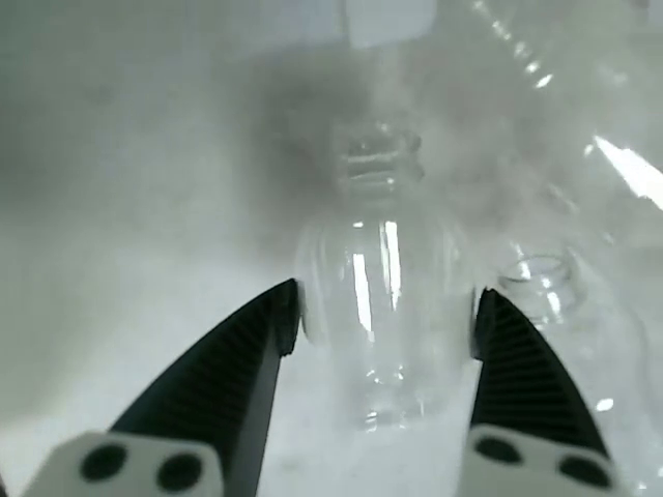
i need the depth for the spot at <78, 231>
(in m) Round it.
0.14 meters

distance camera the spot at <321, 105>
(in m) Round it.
0.13 meters

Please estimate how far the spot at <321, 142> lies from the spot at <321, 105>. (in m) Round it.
0.01 meters

